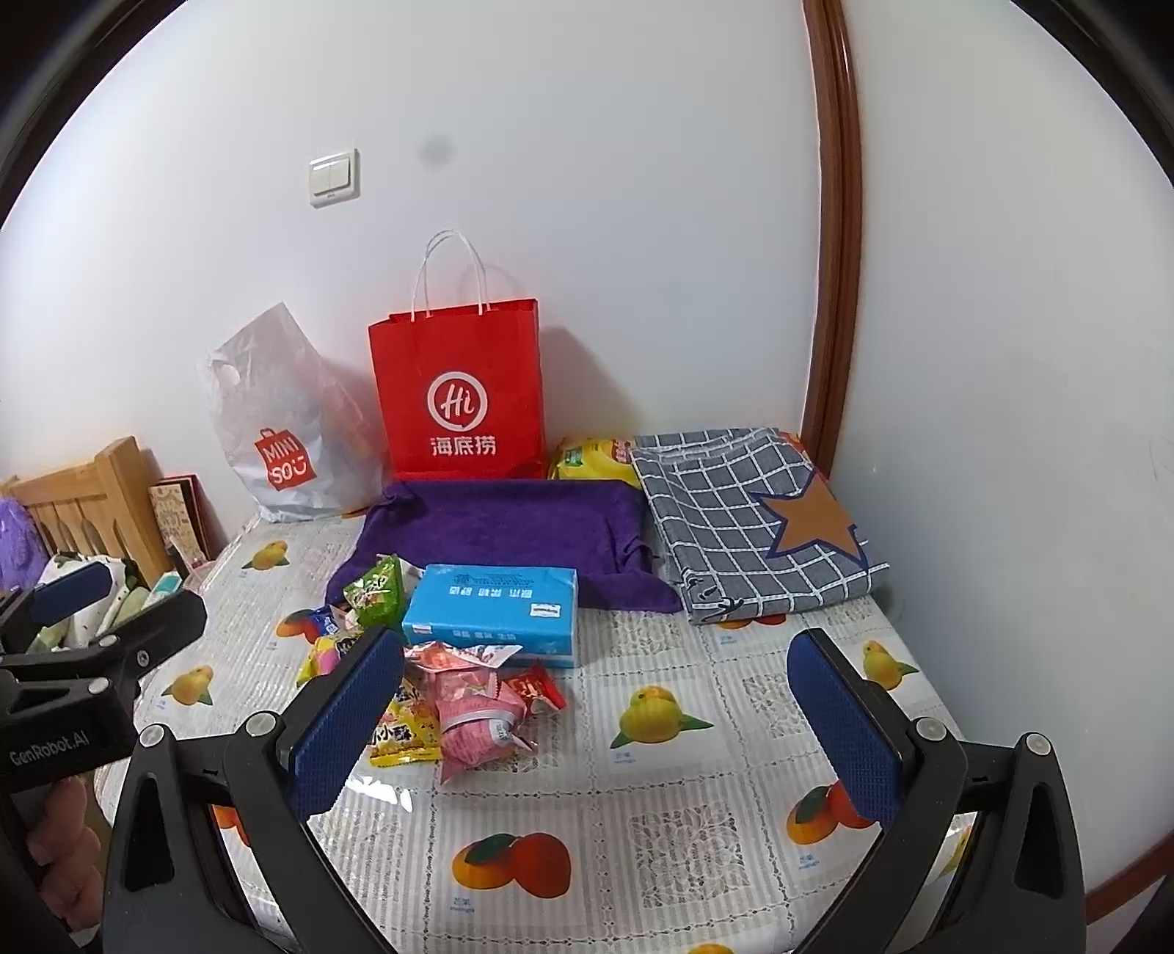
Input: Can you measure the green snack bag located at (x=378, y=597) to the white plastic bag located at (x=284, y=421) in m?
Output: 0.311
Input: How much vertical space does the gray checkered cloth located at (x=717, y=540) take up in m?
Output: 0.076
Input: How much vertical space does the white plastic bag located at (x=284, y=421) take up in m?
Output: 0.293
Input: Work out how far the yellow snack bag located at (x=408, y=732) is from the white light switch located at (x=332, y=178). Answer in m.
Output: 0.749
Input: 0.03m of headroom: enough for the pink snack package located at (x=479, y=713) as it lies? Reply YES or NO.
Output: NO
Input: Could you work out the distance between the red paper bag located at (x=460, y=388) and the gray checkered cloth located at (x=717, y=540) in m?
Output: 0.378
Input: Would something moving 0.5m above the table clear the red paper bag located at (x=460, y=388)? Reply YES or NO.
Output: YES
